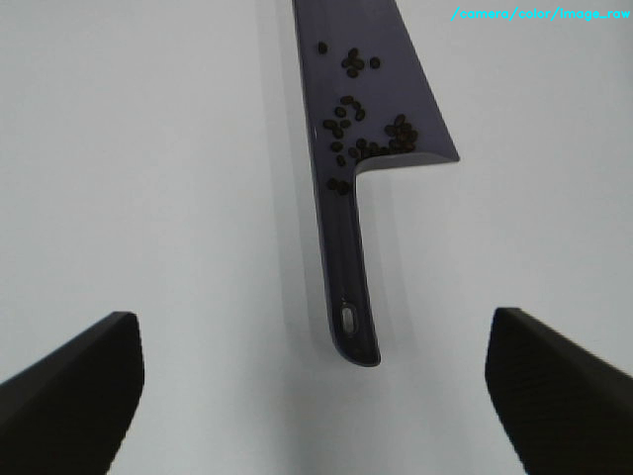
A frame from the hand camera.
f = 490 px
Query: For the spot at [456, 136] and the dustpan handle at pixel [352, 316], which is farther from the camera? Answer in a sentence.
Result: Measured from the camera, the farther of the spot at [456, 136] and the dustpan handle at pixel [352, 316] is the spot at [456, 136].
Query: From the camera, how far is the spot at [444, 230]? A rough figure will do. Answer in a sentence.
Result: Looking through the camera, the spot at [444, 230] is about 36 cm away.
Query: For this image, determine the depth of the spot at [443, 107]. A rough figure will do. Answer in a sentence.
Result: From the viewpoint of this photo, the spot at [443, 107] is 39 cm away.
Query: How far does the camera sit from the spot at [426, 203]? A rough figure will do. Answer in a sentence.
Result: The distance between the lens and the spot at [426, 203] is 36 cm.
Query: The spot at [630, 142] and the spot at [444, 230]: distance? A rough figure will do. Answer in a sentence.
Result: The real-world distance between the spot at [630, 142] and the spot at [444, 230] is approximately 17 cm.
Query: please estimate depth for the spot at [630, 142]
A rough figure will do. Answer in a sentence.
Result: The depth of the spot at [630, 142] is 39 cm.
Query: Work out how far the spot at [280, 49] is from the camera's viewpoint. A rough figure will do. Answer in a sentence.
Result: The depth at the spot at [280, 49] is 40 cm.
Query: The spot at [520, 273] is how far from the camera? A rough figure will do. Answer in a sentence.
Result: Relative to the camera, the spot at [520, 273] sits at a depth of 35 cm.
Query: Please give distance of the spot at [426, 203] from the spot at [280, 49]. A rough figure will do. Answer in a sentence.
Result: The actual distance between the spot at [426, 203] and the spot at [280, 49] is close to 17 cm.
